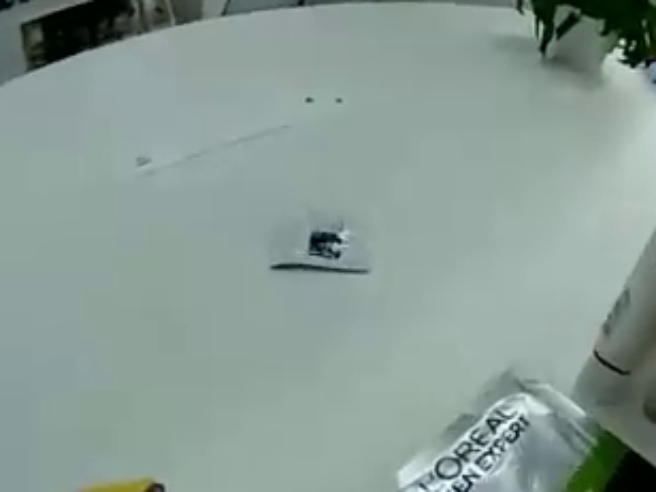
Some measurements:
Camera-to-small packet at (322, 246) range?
About 12.1 in.

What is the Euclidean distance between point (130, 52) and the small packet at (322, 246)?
About 26.4 in.

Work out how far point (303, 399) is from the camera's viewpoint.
About 8.6 in.

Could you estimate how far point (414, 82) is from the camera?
About 22.9 in.

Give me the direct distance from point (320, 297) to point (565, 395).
About 6.1 in.

